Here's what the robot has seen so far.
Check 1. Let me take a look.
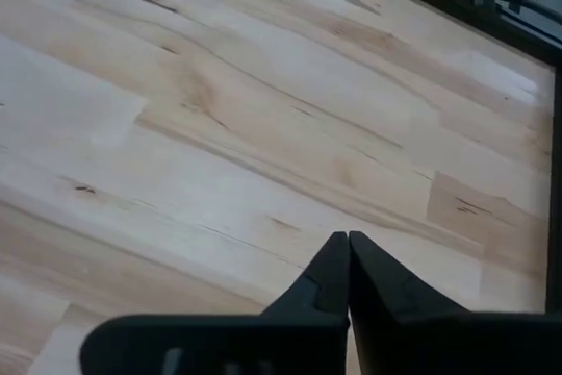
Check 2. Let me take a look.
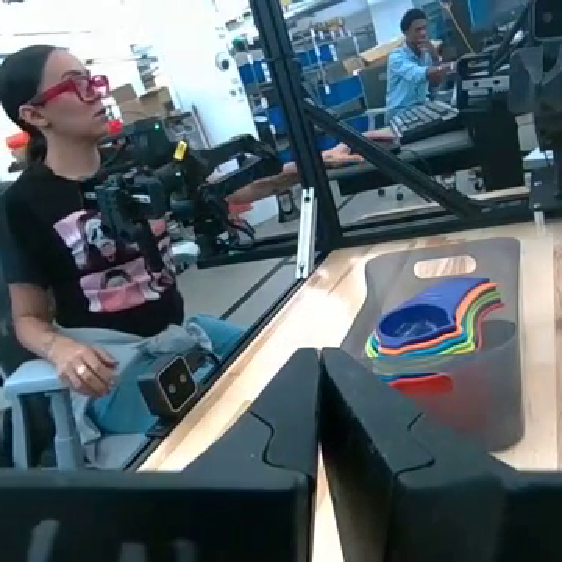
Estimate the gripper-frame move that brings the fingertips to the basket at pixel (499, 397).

right by 0.132 m, down by 0.124 m and forward by 0.175 m

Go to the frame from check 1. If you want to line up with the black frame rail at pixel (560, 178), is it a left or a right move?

right

